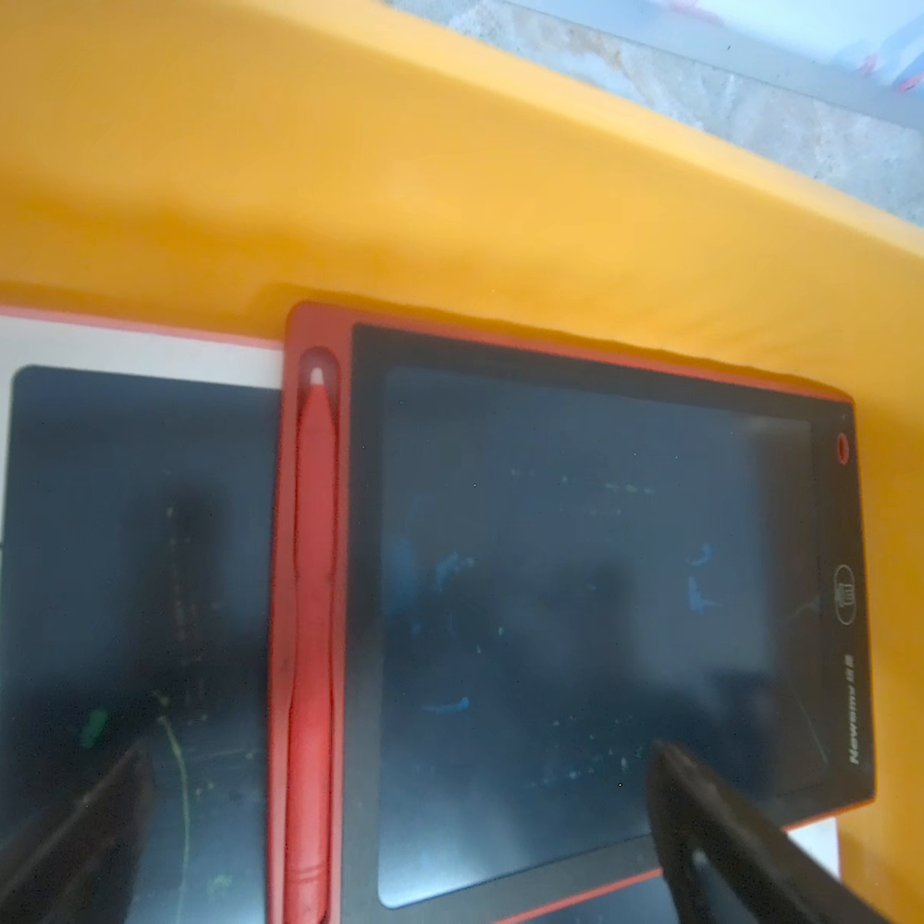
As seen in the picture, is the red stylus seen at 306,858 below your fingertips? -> yes
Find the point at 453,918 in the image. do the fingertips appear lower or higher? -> higher
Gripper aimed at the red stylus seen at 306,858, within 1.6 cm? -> no
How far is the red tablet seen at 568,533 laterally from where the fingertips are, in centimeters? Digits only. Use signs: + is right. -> 4.6
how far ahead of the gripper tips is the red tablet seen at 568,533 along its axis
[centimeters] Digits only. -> 5.7
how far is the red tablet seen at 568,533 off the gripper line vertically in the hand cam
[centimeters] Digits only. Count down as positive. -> -0.9
